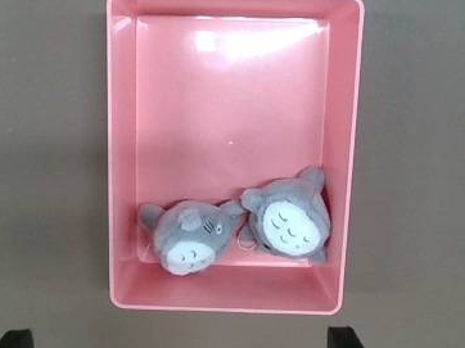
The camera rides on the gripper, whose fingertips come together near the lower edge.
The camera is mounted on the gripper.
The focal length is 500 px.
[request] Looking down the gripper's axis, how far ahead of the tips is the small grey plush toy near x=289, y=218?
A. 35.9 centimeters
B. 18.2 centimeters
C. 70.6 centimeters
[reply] A
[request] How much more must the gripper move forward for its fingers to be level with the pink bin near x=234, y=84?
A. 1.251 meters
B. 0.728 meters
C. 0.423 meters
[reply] C
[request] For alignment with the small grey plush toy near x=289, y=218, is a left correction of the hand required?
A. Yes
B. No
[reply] B
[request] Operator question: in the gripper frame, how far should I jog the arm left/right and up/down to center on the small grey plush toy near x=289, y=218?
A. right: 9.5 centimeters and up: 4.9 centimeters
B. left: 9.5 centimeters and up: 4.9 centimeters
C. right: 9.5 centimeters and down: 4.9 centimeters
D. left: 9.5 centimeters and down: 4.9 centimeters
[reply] C
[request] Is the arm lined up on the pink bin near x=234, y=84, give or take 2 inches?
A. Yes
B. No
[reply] B
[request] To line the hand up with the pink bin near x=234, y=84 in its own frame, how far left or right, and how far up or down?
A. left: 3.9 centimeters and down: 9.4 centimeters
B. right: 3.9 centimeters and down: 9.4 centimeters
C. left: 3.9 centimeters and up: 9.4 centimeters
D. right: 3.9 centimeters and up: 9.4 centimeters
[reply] D
